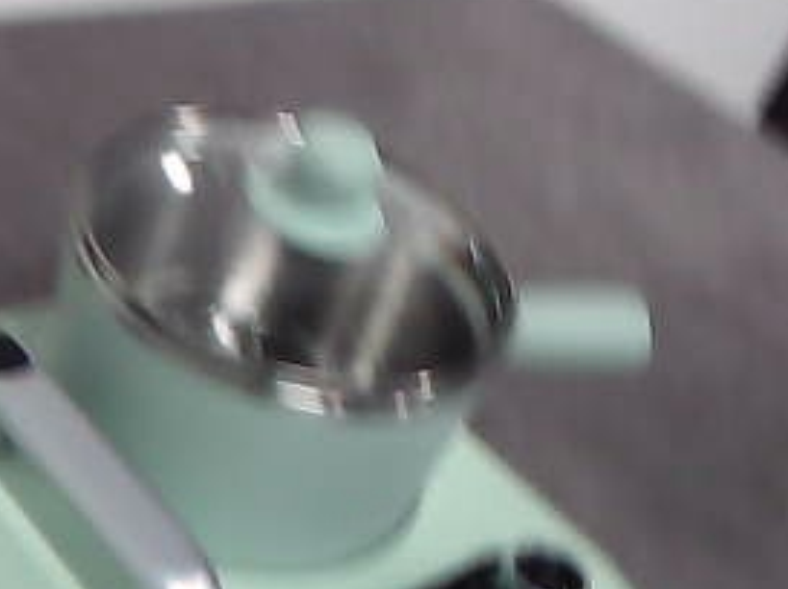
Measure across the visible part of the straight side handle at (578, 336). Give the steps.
Physical size ~ 3.7 cm
Opposite edges: (577, 370), (581, 283)
Size in pixels = sqrt((581 - 577)**2 + (370 - 283)**2) = 87 px
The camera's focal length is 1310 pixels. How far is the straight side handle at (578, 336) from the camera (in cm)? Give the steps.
Depth = focal length * physical size / size in pixels = 1310 * 3.7 / 87 = 55.7 cm
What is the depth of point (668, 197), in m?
0.87
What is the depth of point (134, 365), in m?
0.41
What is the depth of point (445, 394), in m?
0.41
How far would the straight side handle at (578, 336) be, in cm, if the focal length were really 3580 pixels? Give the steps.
Depth = focal length * physical size / size in pixels = 3580 * 3.7 / 87 = 152.3 cm
